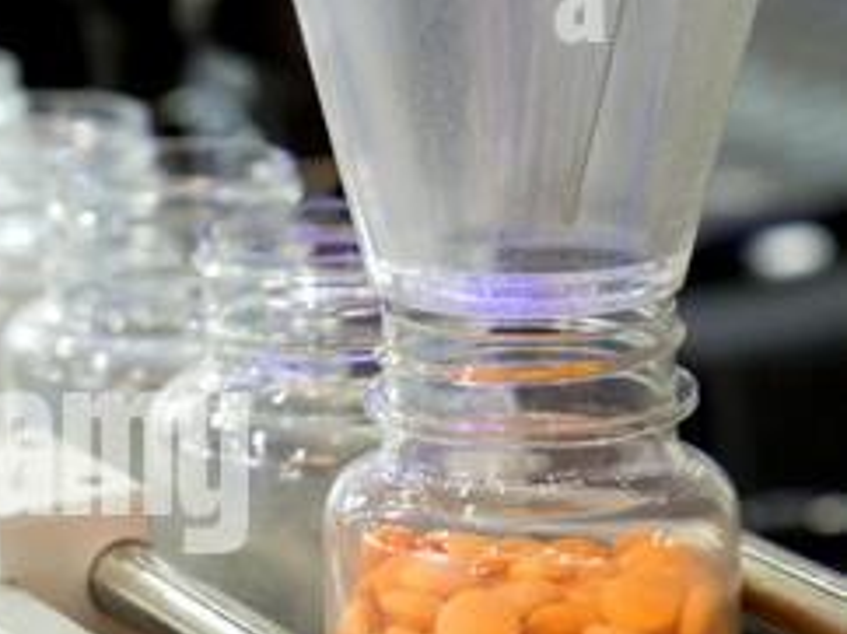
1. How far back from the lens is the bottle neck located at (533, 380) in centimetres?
56.1
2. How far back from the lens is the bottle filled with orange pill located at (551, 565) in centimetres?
55.3
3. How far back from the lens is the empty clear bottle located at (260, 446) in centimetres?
62.5
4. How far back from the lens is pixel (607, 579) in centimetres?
55.1
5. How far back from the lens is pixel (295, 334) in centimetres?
62.6
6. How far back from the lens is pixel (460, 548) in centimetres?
55.8
